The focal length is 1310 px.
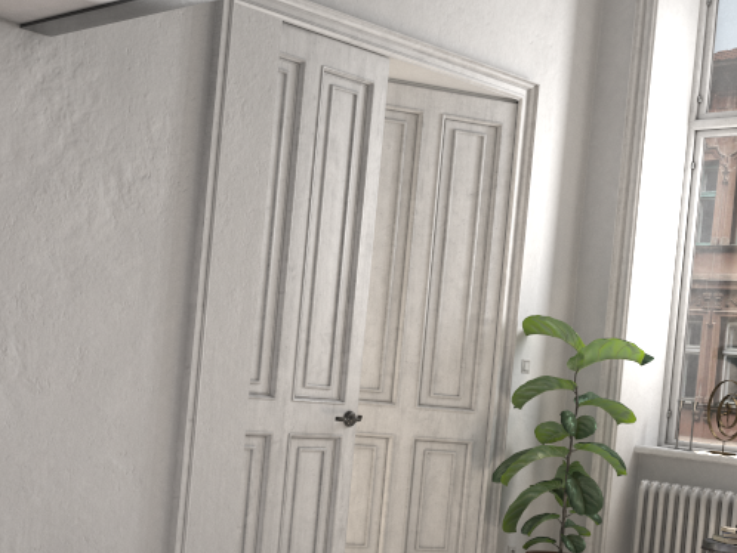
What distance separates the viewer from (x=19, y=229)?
513 cm

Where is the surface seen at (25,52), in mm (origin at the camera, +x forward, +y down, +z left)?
(5151, -886, 1349)

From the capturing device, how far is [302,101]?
6.32 m

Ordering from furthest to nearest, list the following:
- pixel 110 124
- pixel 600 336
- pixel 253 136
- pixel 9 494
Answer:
pixel 600 336, pixel 253 136, pixel 110 124, pixel 9 494

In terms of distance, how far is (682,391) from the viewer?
8056mm

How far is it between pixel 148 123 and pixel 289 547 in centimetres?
218

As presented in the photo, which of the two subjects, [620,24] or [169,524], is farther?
[620,24]

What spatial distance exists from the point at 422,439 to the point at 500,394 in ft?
1.79

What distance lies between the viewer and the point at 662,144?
800cm

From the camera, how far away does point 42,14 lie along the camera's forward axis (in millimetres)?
4949

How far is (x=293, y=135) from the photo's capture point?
20.7 feet

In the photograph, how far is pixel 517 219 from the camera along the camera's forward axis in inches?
298

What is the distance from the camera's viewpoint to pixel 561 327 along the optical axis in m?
7.47

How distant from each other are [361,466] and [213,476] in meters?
1.40

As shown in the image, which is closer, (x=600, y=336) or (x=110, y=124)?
(x=110, y=124)

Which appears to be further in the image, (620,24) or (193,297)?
(620,24)

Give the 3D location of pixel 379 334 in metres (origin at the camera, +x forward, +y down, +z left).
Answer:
(7.20, 0.32, -0.06)

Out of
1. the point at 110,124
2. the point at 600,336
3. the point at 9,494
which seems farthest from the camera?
the point at 600,336

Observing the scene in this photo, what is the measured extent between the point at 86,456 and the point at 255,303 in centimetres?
115

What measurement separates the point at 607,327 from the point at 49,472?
375cm

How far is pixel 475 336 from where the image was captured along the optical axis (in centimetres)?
745

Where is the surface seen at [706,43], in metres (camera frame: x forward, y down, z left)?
(8.23, -1.37, -1.99)

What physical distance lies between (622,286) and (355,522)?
211 cm
